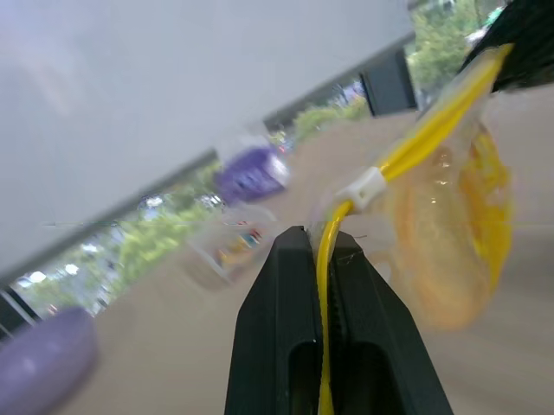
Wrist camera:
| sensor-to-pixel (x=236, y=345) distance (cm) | 6.1 |
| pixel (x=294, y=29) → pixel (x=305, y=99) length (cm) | 17.3 |
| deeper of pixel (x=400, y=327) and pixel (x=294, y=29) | pixel (x=294, y=29) |
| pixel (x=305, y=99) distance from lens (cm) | 86.6 |
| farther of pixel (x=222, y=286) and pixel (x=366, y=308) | pixel (x=222, y=286) |
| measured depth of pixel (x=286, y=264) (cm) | 7.2 |
